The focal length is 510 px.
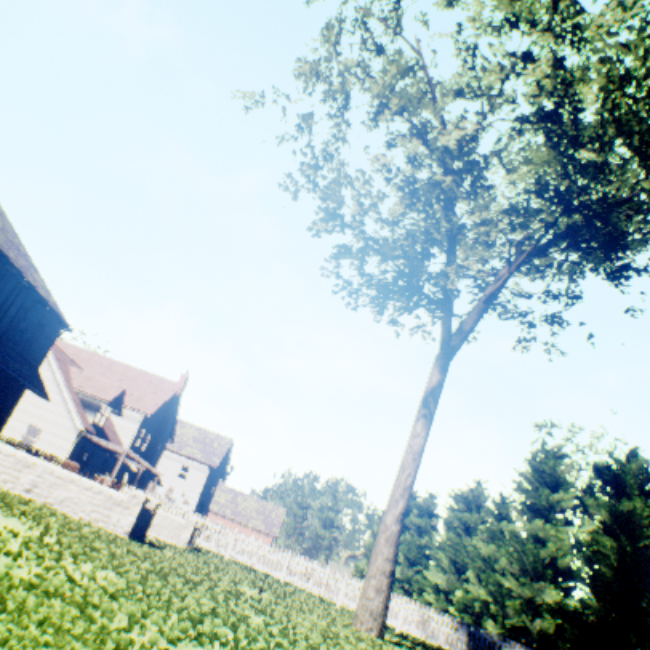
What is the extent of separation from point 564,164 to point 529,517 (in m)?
24.0

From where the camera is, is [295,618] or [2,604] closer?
[2,604]

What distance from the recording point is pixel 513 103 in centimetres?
1646

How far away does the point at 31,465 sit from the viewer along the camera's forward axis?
1208 centimetres

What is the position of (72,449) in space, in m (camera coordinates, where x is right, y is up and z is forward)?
(-15.13, -7.35, 29.47)

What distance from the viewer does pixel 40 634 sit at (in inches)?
170

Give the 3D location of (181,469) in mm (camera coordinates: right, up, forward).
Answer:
(-17288, -17009, 60305)

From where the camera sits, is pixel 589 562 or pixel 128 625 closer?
pixel 128 625

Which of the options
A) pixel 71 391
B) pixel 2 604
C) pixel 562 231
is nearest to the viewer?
pixel 2 604

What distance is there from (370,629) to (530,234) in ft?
53.1

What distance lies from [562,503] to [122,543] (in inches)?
1220

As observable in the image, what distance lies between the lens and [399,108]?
1711cm

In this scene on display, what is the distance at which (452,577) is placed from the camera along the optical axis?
41.8 meters

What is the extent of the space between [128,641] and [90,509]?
792 cm

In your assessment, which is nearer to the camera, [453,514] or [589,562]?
[589,562]

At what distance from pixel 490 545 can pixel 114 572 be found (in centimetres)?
3556

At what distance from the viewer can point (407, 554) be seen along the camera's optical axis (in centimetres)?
5293

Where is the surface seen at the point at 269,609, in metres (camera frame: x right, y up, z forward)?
(-1.08, -5.14, 9.64)

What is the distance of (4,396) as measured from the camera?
21370 mm

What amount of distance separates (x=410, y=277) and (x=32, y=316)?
1641 centimetres

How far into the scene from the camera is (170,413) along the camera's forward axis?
4533 cm

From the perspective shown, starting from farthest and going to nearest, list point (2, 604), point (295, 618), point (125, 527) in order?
point (125, 527) > point (295, 618) > point (2, 604)

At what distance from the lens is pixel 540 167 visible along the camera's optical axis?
19.8 m
